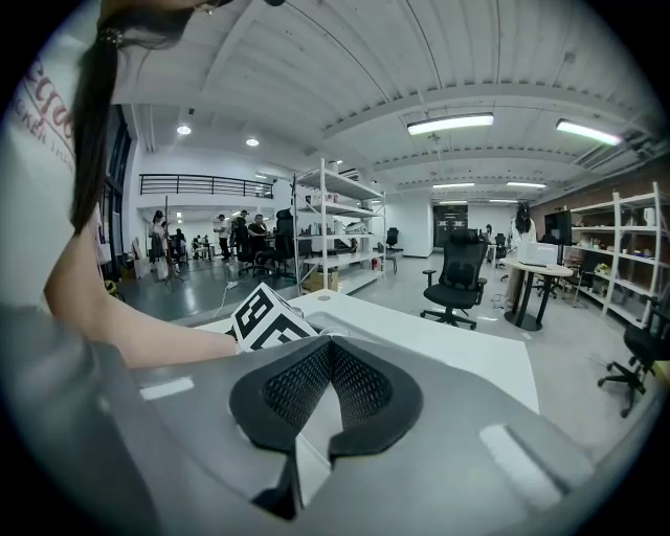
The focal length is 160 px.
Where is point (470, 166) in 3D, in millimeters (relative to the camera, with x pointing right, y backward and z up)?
(3096, -2636, 2240)

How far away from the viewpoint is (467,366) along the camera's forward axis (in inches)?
8.37

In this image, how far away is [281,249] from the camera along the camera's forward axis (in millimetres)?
2152

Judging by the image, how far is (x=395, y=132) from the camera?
199.5 centimetres

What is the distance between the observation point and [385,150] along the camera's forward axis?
2.607 meters

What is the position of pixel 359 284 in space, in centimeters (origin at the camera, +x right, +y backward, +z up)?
(34.9, -232.1, -30.1)

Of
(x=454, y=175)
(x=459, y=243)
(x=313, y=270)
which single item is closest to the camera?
(x=459, y=243)

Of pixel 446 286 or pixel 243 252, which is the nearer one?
pixel 446 286

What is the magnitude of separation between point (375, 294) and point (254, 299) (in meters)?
2.283

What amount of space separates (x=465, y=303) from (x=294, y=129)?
109.69 inches

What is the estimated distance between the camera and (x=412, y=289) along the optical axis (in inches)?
96.16

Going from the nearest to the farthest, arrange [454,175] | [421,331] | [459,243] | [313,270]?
[421,331] < [459,243] < [313,270] < [454,175]

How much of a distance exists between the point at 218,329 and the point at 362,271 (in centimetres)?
276.2

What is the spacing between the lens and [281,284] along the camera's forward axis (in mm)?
2104

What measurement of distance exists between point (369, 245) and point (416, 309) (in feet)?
5.531

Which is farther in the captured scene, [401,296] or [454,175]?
[454,175]

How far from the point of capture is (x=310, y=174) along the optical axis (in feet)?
5.486

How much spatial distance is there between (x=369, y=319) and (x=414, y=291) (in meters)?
2.282

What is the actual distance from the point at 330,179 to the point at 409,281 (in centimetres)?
228.8

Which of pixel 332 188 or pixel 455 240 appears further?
pixel 332 188

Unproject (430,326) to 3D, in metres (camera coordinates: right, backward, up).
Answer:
(0.248, -0.363, -0.163)

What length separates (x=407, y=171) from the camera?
3.514m

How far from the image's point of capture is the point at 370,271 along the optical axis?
302.8 centimetres
